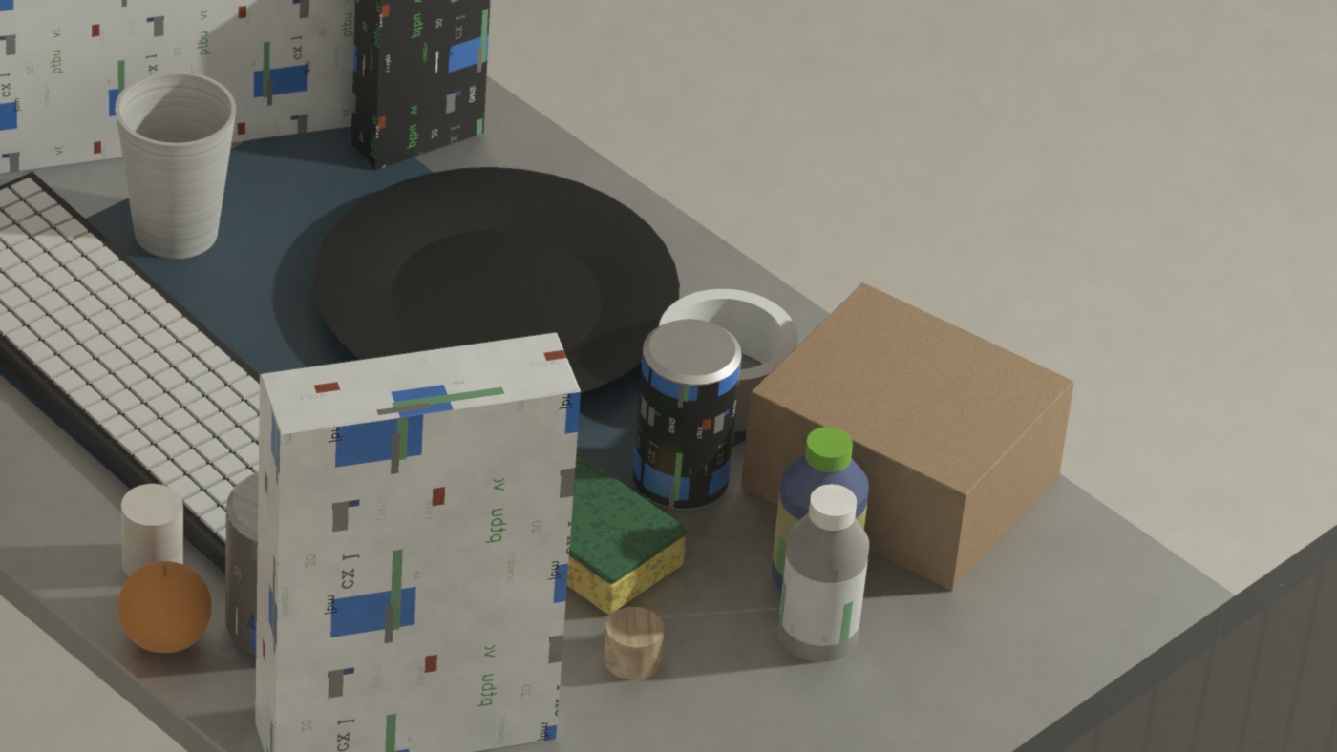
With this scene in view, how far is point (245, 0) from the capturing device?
3529 millimetres

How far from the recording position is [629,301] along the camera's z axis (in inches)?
137.35

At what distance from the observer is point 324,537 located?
9.829 ft

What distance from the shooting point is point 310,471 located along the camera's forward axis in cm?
295.6

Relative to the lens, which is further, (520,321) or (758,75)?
(758,75)

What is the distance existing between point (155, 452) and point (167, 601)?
0.598ft

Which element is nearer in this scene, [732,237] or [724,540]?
[724,540]

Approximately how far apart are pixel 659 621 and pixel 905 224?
167.0 cm

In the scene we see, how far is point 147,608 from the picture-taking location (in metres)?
3.173

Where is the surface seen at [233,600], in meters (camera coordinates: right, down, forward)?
(-0.282, 0.146, 3.192)

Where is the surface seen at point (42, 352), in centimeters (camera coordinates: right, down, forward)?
(-43.3, -1.6, 339.7)

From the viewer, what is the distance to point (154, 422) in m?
3.350

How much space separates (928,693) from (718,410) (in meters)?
0.238

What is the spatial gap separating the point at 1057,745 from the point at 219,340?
731 millimetres

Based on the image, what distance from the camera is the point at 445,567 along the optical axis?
119.77 inches

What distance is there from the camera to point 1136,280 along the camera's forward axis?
4.801m

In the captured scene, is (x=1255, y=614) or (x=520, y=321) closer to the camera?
(x=1255, y=614)
